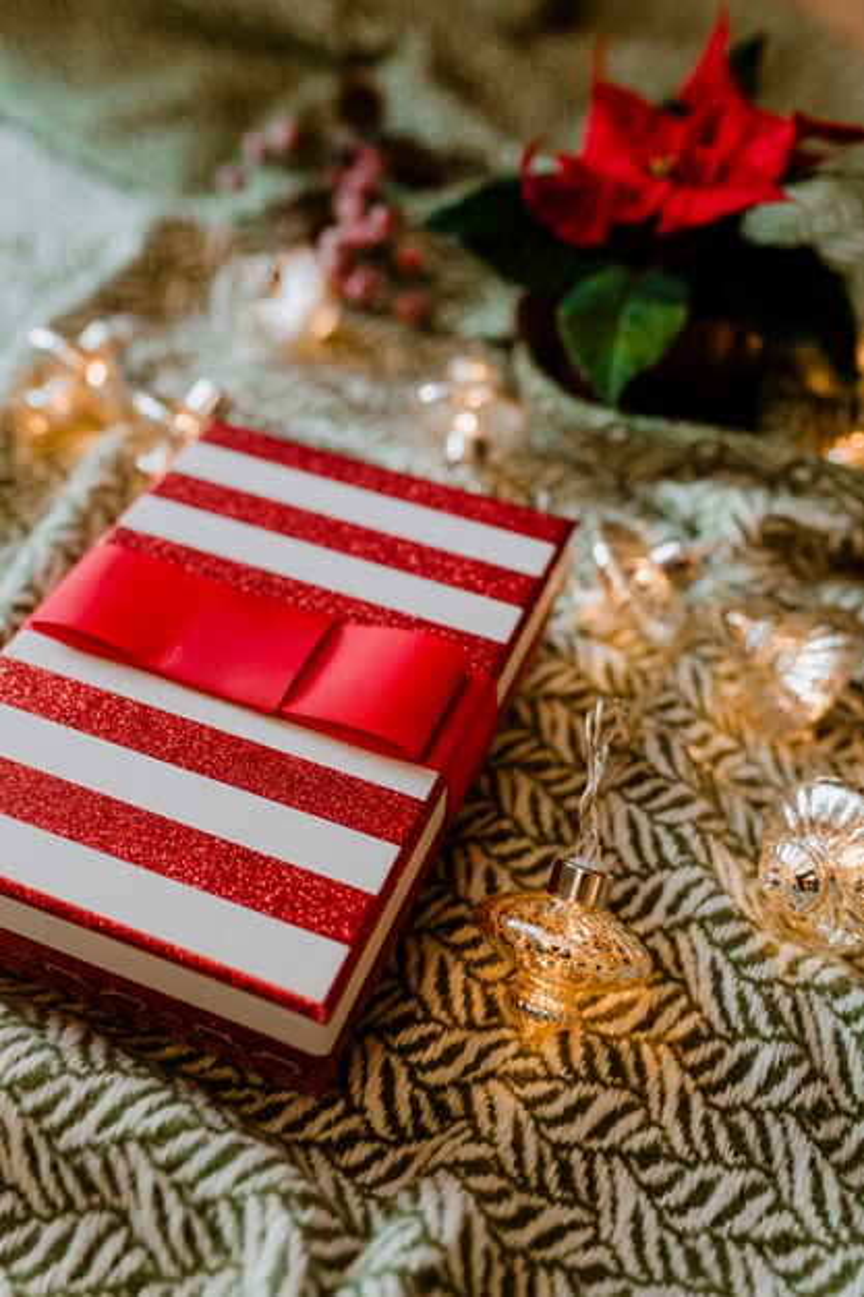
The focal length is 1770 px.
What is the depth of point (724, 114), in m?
0.578
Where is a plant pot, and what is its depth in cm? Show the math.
Position in the image: (678, 378)
Endpoints: (519, 334), (761, 386)
Size in the image = sqrt((761 - 519)^2 + (386 - 334)^2) = 248 px
Actual size: about 8.7 cm
Distance = focal length * actual size / size in the image = 1770 * 8.7 / 248 = 62.1 cm
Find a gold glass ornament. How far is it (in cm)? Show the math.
Position in the image: (568, 916)
Endpoints: (543, 1036), (610, 701)
Size in the image = sqrt((610 - 543)^2 + (1036 - 701)^2) = 342 px
Actual size: about 9.3 cm
Distance = focal length * actual size / size in the image = 1770 * 9.3 / 342 = 48.1 cm
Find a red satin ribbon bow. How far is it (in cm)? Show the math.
Position in the image: (278, 659)
Endpoints: (59, 589), (490, 726)
Size in the image = sqrt((490 - 59)^2 + (726 - 589)^2) = 452 px
Actual size: about 13.2 cm
Distance = focal length * actual size / size in the image = 1770 * 13.2 / 452 = 51.7 cm
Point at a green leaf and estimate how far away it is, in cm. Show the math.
Position in the image: (512, 237)
Endpoints: (448, 204), (581, 276)
Size in the image = sqrt((581 - 448)^2 + (276 - 204)^2) = 151 px
Actual size: about 5.3 cm
Distance = focal length * actual size / size in the image = 1770 * 5.3 / 151 = 62.1 cm
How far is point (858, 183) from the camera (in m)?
0.668
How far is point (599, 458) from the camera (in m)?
0.643
